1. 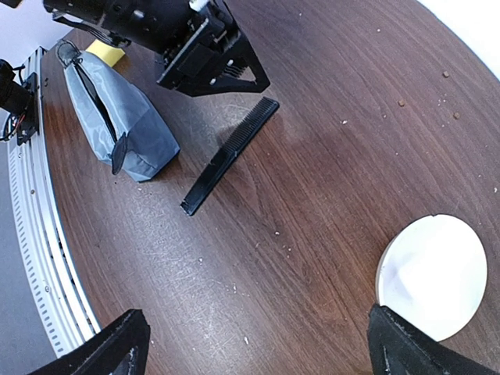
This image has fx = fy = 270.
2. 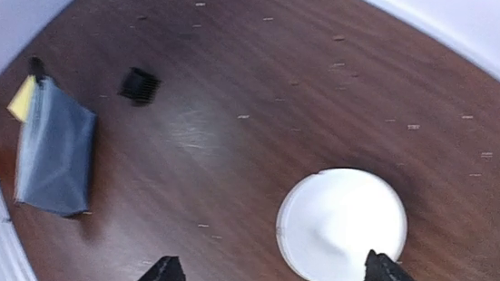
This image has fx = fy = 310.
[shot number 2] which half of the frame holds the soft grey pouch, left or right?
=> left
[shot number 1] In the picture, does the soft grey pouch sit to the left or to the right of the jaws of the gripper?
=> left
